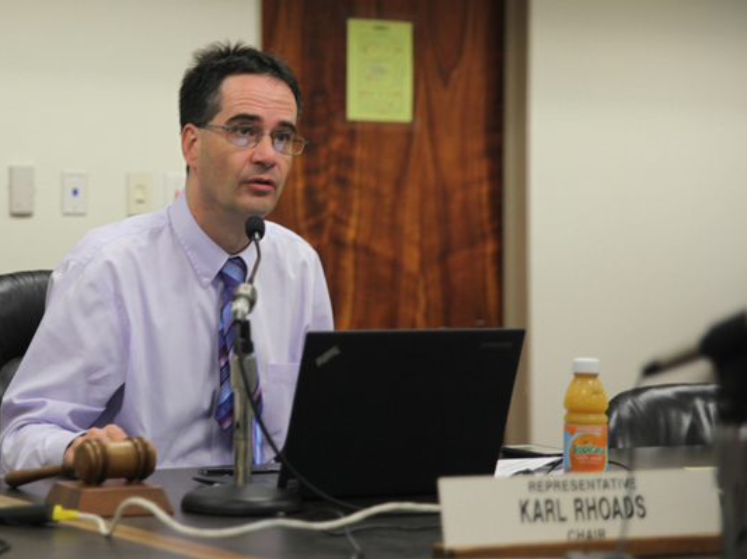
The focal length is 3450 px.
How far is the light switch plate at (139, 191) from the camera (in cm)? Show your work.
Endpoints: (139, 172), (139, 214)
Real span: about 10.6 cm
Span in the image = 214 - 172 = 42 px
Depth = focal length * real span / span in the image = 3450 * 10.6 / 42 = 870.7 cm
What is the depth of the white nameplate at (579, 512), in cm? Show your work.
Endpoints: (440, 519), (719, 509)
Real span: about 34.2 cm
Span in the image = sqrt((719 - 440)^2 + (519 - 509)^2) = 279 px
Depth = focal length * real span / span in the image = 3450 * 34.2 / 279 = 422.9 cm
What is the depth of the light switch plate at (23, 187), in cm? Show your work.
Endpoints: (21, 165), (21, 216)
Real span: about 12.7 cm
Span in the image = 216 - 165 = 51 px
Depth = focal length * real span / span in the image = 3450 * 12.7 / 51 = 859.1 cm
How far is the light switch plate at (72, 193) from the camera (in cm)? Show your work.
Endpoints: (74, 171), (74, 216)
Real span: about 11.0 cm
Span in the image = 216 - 171 = 45 px
Depth = focal length * real span / span in the image = 3450 * 11.0 / 45 = 843.3 cm
